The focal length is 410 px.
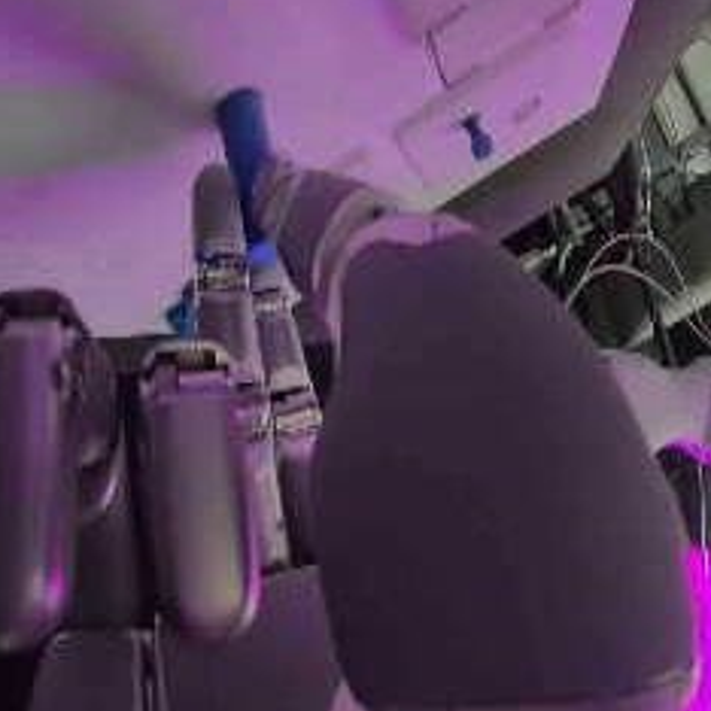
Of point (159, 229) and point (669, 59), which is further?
point (669, 59)

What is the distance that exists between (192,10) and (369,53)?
0.245 feet

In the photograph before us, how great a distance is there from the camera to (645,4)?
179mm

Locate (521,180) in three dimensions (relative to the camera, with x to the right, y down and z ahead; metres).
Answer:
(0.182, -0.152, 0.408)

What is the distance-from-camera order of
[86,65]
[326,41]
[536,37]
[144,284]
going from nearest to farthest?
1. [86,65]
2. [326,41]
3. [536,37]
4. [144,284]

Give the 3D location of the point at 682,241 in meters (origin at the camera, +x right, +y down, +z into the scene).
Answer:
(1.189, -0.314, 1.177)

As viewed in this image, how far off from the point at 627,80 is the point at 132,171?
38.1 cm

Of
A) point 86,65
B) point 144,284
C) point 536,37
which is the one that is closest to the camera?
point 86,65

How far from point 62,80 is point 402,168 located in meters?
0.198

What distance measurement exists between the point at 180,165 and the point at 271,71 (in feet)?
0.166

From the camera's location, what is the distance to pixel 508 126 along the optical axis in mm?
251

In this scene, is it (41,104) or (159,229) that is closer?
(41,104)

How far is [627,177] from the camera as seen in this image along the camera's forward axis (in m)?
0.619

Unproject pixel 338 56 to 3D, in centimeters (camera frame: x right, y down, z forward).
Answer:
(-0.7, -9.1, 13.8)

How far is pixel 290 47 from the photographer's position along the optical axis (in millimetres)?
123

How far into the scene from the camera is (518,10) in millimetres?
127

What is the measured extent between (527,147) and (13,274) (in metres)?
0.367

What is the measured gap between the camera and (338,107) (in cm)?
16.7

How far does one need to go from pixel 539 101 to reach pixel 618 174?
0.547 meters

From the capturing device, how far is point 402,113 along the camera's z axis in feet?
0.635

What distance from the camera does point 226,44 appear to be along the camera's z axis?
109 millimetres

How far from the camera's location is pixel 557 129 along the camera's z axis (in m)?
0.309
